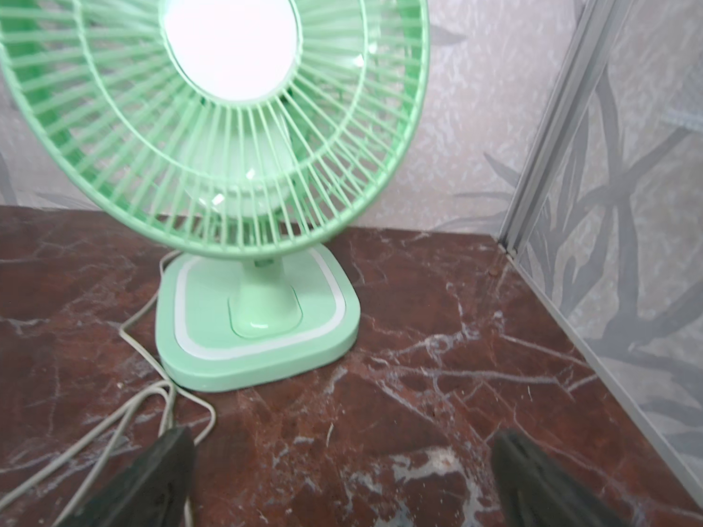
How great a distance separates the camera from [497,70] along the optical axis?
1.436 feet

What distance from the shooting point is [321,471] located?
22.1cm

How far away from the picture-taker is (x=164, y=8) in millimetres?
143

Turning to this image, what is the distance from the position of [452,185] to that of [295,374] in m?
0.379

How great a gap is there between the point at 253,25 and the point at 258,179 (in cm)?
6.8

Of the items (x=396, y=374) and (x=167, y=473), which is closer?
(x=167, y=473)

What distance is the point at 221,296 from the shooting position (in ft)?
1.033

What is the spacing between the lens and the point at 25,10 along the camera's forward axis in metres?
0.135

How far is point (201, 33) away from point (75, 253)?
1.201ft

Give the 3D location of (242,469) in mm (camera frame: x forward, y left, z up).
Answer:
(216, 75, -131)

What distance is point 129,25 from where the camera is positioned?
142 mm

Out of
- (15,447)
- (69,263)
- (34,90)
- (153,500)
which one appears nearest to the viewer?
(153,500)

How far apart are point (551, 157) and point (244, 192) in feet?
1.550

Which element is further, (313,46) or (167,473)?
(313,46)

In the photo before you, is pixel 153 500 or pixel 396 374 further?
pixel 396 374

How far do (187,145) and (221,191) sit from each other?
0.085 ft

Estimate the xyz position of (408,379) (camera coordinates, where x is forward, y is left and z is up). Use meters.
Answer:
(0.288, -0.050, -0.097)

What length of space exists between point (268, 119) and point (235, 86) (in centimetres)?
2.1

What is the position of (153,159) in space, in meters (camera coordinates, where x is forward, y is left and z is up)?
(0.156, 0.100, 0.049)

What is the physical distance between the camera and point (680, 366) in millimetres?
312

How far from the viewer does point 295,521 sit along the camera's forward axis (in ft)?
0.649

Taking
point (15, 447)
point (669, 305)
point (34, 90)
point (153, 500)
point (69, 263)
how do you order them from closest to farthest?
point (153, 500), point (34, 90), point (15, 447), point (669, 305), point (69, 263)

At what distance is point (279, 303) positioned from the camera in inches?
11.32
